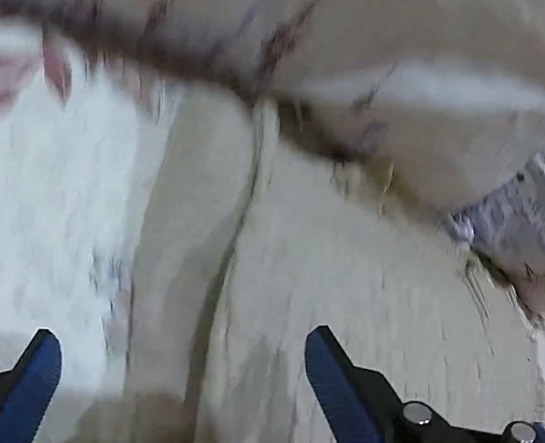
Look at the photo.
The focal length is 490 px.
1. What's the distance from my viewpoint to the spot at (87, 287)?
Roughly 0.122 meters from the viewpoint.
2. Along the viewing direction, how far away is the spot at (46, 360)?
Depth: 0.085 meters.
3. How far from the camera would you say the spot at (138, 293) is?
About 0.134 meters.
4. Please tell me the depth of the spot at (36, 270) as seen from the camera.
Approximately 0.112 meters.
